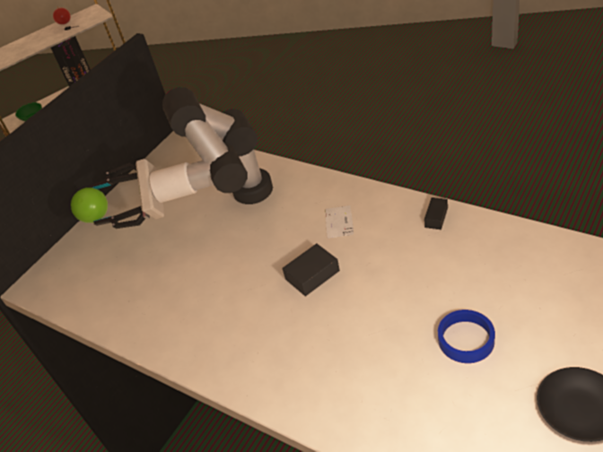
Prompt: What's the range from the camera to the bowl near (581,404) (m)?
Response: 1.02 meters

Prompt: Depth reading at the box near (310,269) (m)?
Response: 1.26 meters

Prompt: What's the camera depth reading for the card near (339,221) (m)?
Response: 1.39 meters

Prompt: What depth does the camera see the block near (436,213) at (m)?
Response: 1.33 meters

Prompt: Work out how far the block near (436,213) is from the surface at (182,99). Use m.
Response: 0.54 meters

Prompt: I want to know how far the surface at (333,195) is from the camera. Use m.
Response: 1.45 meters

